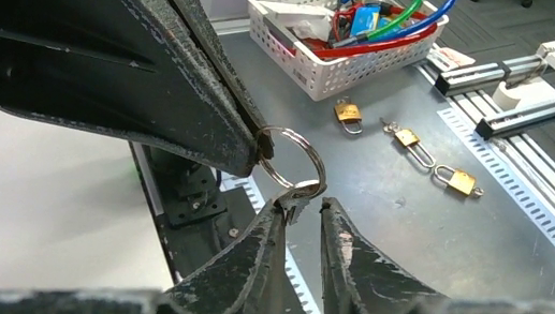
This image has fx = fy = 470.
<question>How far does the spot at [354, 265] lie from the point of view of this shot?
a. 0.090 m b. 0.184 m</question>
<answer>a. 0.090 m</answer>
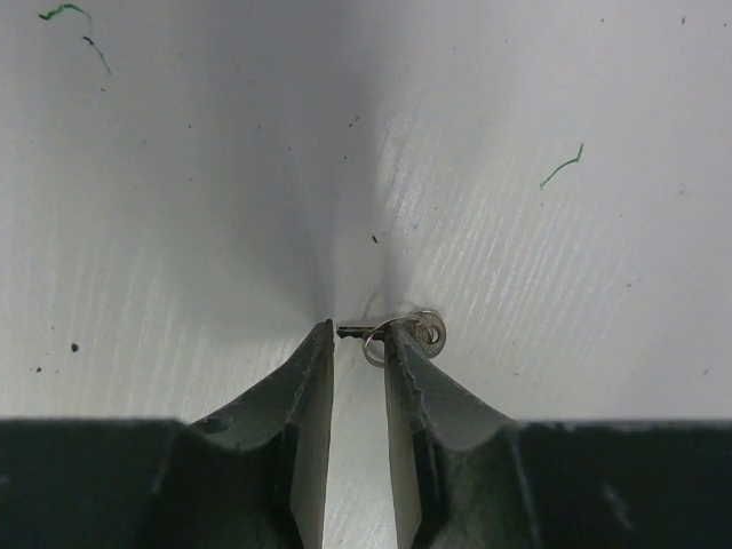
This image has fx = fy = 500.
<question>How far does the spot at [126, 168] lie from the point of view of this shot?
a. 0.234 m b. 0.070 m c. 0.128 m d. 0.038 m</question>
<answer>c. 0.128 m</answer>
